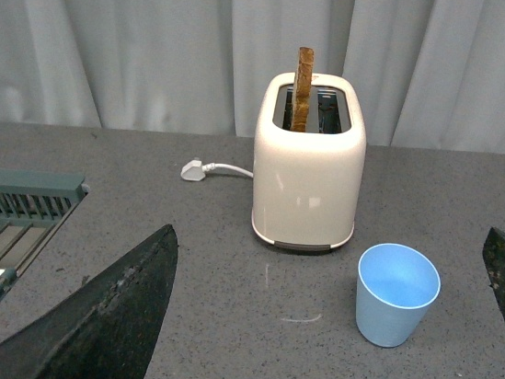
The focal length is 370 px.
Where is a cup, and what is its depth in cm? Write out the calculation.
Location: (399, 283)
Edge pixels: (395, 345), (400, 244)
Size in pixels = sqrt((400 - 395)**2 + (345 - 244)**2) = 101 px
Physical size ~ 9.9 cm
Distance from the camera = focal length * physical size / size in pixels = 370 * 9.9 / 101 = 36.3 cm
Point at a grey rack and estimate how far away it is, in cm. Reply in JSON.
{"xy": [38, 200], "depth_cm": 57.8}
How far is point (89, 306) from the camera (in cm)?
6.8
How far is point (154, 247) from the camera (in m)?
0.086
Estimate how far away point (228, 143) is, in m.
0.702
